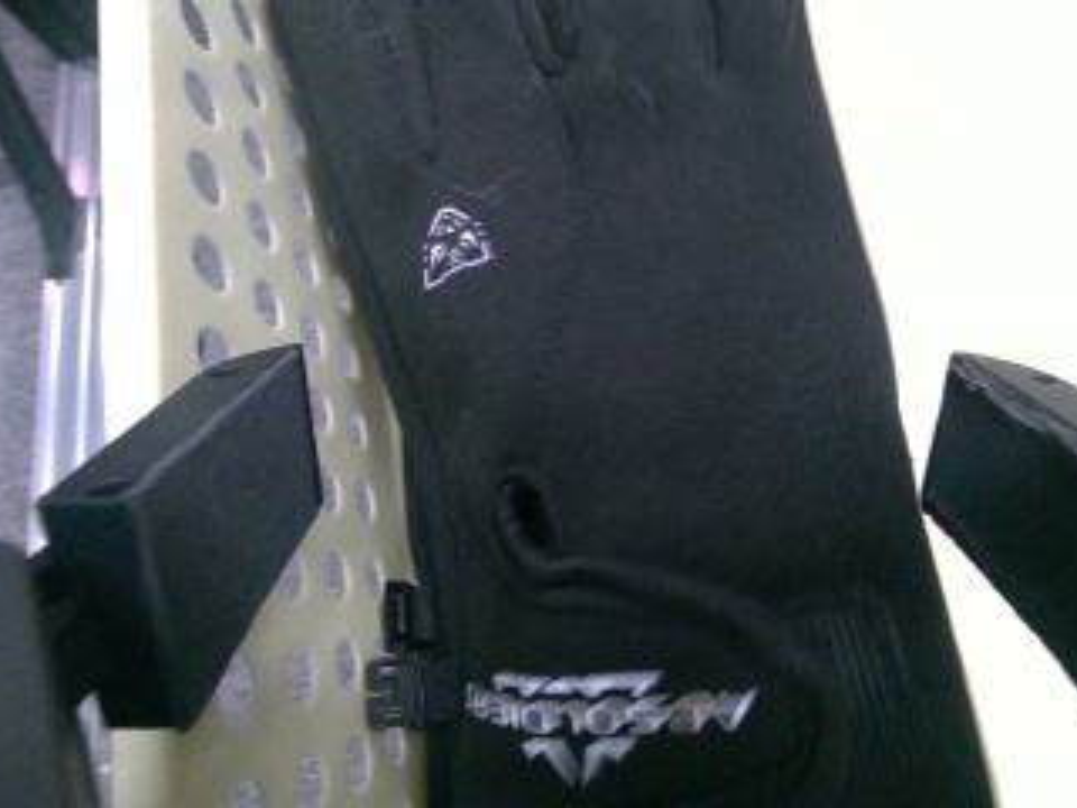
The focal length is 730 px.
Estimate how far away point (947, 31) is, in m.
0.174
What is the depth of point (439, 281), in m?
0.143
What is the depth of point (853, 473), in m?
0.128
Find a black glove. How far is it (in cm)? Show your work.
Location: (745, 516)
Opposite edges: (407, 448), (885, 349)
Size in the image = √((885 − 407)² + (448 − 349)²) = 488 px
Actual size ≈ 8.9 cm
Distance = focal length × actual size ÷ size in the image = 730 × 8.9 ÷ 488 = 13.3 cm
